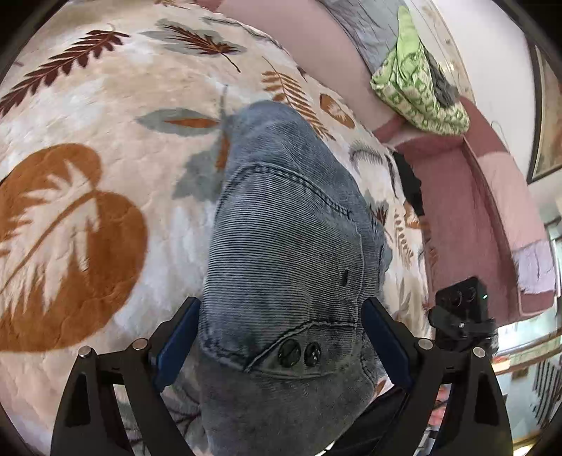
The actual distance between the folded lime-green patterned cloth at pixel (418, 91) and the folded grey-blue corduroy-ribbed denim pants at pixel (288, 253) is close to 60.6 centimeters.
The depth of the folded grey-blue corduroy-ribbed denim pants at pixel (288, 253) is 10.8 centimeters.
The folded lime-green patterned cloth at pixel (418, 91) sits 37.9 centimeters from the camera.
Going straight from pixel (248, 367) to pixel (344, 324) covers 6.9 centimeters.
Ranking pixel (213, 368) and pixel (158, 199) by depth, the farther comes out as pixel (158, 199).
